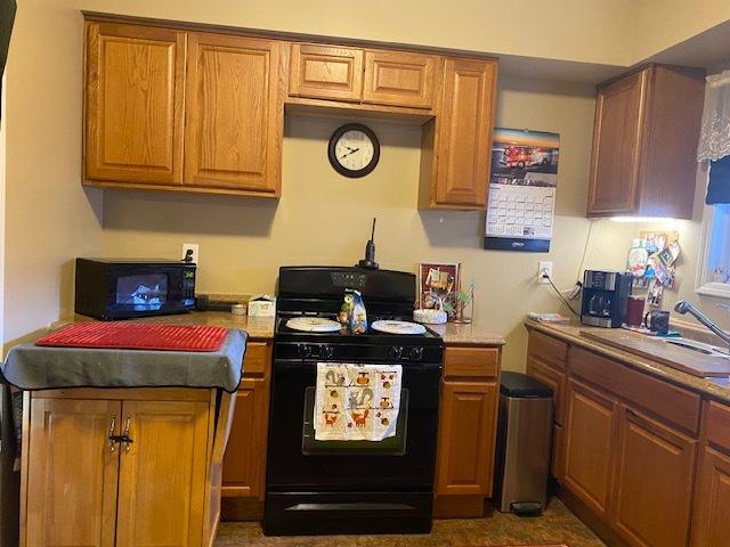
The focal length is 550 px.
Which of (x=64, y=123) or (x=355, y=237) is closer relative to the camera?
(x=64, y=123)

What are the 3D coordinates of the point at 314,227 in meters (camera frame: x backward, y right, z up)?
(-2.96, -0.27, 0.25)

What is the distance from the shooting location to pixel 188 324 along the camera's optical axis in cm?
237

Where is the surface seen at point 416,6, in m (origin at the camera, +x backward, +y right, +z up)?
(-2.61, 0.25, 1.27)

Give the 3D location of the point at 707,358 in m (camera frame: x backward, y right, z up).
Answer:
(-2.16, 1.35, -0.34)

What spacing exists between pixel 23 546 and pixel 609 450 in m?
2.25

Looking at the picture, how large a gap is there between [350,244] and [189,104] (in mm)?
1069

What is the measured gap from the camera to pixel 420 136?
9.85 feet

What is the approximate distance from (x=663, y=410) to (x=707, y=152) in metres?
1.34

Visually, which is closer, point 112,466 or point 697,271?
point 112,466

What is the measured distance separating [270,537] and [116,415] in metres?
1.01

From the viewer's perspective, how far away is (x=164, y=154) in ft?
8.35

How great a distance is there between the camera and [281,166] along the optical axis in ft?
8.63

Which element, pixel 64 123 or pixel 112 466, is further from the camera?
pixel 64 123

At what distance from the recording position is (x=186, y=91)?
254 cm

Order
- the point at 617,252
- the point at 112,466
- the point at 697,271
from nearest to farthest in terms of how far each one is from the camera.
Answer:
the point at 112,466 < the point at 697,271 < the point at 617,252

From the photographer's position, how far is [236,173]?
2.60m

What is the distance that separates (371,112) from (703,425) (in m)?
1.91

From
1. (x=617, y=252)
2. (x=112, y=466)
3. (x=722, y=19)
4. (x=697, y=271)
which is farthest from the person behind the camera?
(x=617, y=252)

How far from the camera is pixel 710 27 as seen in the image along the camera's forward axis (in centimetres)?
228

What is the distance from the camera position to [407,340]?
2418 millimetres

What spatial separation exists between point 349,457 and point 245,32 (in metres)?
2.00

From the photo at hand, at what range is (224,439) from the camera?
6.15ft
